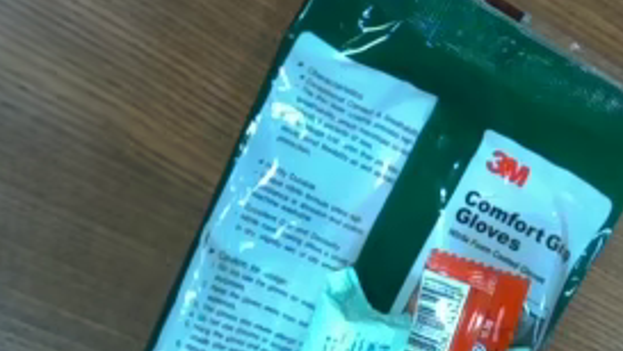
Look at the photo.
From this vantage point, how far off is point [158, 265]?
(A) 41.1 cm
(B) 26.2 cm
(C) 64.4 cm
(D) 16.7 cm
B
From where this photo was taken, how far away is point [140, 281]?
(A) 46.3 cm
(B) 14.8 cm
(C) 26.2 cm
C
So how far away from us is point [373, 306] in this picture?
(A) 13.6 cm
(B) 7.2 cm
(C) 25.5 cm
C
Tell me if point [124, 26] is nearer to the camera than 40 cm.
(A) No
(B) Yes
B
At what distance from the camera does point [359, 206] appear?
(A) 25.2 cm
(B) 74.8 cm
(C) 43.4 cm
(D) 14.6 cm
A
